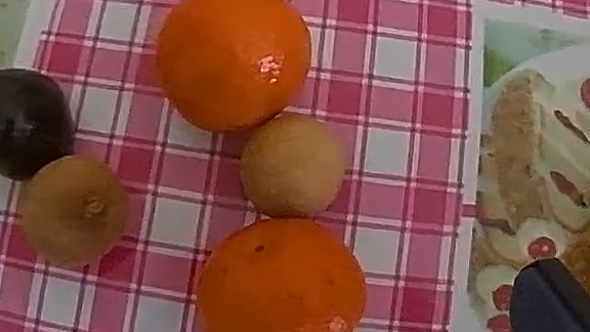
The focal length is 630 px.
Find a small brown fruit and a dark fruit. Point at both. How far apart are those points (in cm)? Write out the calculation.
Small brown fruit: pixel (293, 165), depth ~ 14.2 cm
Dark fruit: pixel (19, 110), depth ~ 14.3 cm
Offset across the image ~ 6.6 cm
Depth offset = 14.3 - 14.2 = 0.1 cm
Straight-line distance = sqrt(offset across the image**2 + depth offset**2) = sqrt(6.6**2 + 0.1**2) = 6.6 cm
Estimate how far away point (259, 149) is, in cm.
14.4
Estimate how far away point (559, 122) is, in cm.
16.4
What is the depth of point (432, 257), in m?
0.153
